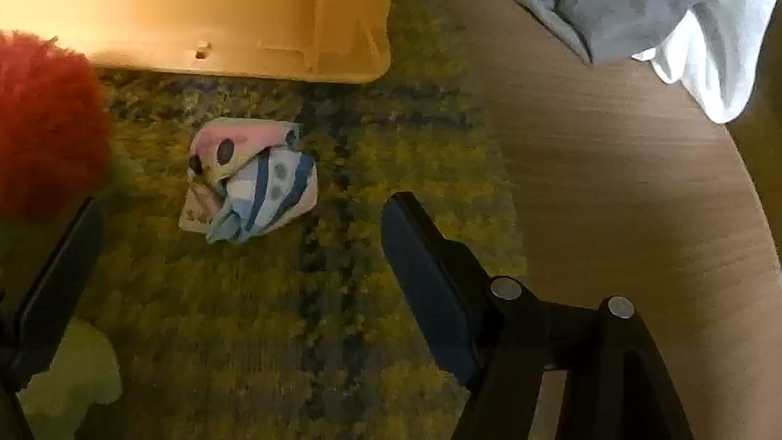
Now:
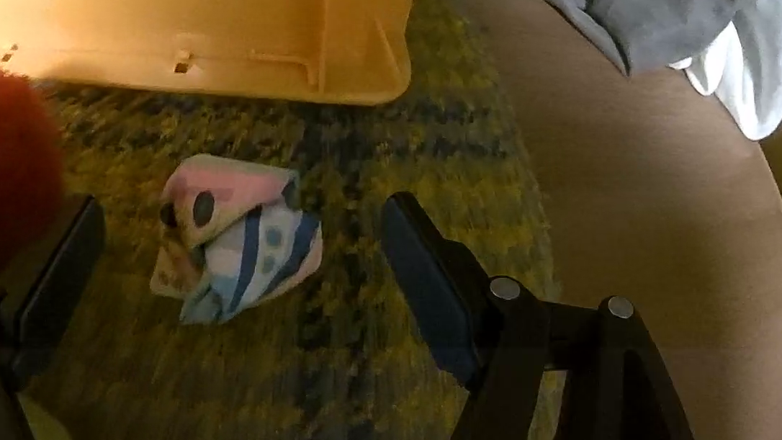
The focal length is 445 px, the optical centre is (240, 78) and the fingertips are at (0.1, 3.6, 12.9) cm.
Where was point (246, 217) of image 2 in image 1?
[258, 156]
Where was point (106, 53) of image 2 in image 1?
[137, 43]
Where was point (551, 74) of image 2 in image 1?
[518, 64]
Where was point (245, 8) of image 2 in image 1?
[254, 5]
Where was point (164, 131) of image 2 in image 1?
[187, 106]
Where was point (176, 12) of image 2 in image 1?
[197, 9]
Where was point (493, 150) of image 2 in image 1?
[461, 122]
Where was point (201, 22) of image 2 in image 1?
[218, 18]
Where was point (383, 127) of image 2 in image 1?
[367, 102]
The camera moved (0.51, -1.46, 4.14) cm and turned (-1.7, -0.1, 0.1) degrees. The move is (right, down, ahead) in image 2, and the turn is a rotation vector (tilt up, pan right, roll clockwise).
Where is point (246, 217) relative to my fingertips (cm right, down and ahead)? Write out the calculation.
Same point in image 1: (258, 156)
Lens distortion: small
With the camera's turn undone = (258, 156) rotated by (1.7, 0.1, -0.1) degrees = (259, 142)
Shift in y = 142 - 217 = -75 px
Pixels from centre = 142 - 78 = 64 px
Depth = (focal length * move down - pixels from centre * move ahead) / shift = (445 * (-1.46) - 64 * 4.14) / (-75) = (-649.7 - 264.96) / (-75) = -914.66 / (-75) = 12.2 cm
Right of the camera ≈ 0.1 cm
Down from the camera ≈ 4.0 cm
From the fingertips = (right, down, depth) - fingertips = (0.1, 4.0, 12.2) - (0.1, 3.6, 12.9) = (0.0, 0.4, -0.7) cm
Is that point where the fingertips would close? yes
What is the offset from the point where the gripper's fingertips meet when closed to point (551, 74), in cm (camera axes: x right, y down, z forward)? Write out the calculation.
Same point in image 1: (518, 64)
Lens distortion: too large to triangulate
Depth by eye ≈ 20.7 cm
Right of the camera ≈ 17.5 cm
Down from the camera ≈ -0.2 cm
From the fingertips = (right, down, depth) - fingertips = (17.5, -0.2, 20.7) - (0.1, 3.6, 12.9) = (17.4, -3.8, 7.8) cm
Is that point where the fingertips would close? no
